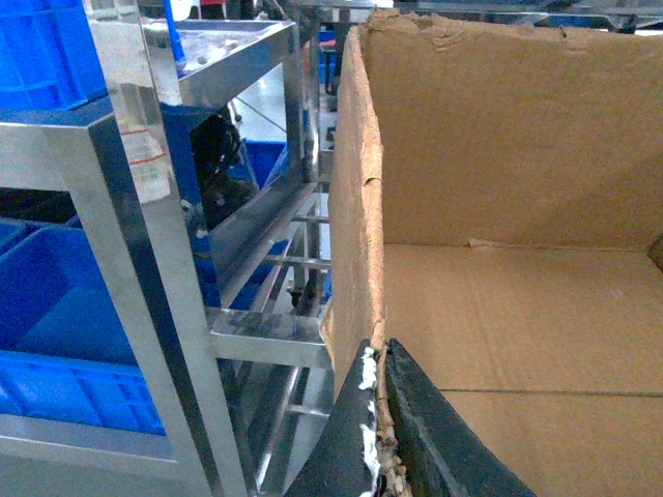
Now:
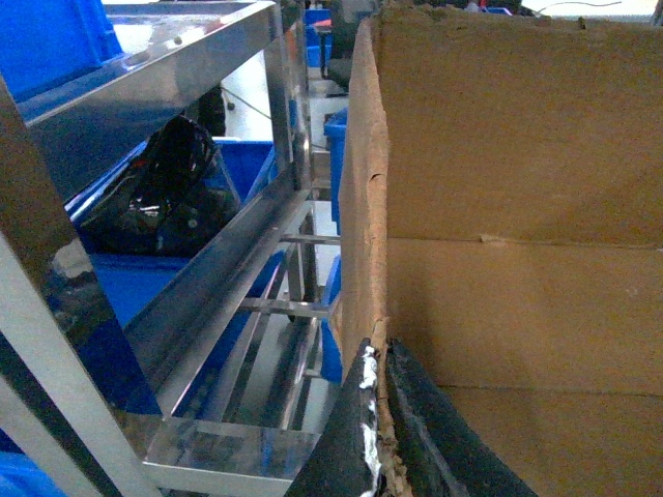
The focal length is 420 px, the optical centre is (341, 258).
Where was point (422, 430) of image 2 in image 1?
on the gripper
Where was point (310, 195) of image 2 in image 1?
[317, 188]
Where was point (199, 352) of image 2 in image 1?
[239, 279]
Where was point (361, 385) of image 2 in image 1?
on the gripper
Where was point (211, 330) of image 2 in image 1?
[246, 268]
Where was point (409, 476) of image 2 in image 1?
on the gripper
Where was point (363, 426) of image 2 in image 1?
on the gripper
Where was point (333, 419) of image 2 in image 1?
on the gripper
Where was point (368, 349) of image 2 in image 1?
on the gripper
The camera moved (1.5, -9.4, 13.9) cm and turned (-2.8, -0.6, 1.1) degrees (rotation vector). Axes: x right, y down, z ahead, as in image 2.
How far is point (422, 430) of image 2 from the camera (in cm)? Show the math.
In image 1: it moves with the camera, so can't triangulate
Depth ≈ 7.1 cm
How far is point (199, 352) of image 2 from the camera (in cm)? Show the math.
In image 1: (239, 279)
Lens distortion: small
Corrected for the turn = (239, 279) rotated by (2.8, 0.6, -1.1) degrees = (244, 260)
Parallax in y = 260 − 352 = -92 px
Pixels from centre = 260 − 258 = 2 px
Depth = (focal length × move down − pixels from centre × move ahead) / parallax = (420 × (-9.4) − 2 × 13.9) / (-92) = (-3948 − 27.8) / (-92) = -3975.8 / (-92) = 43.2 cm
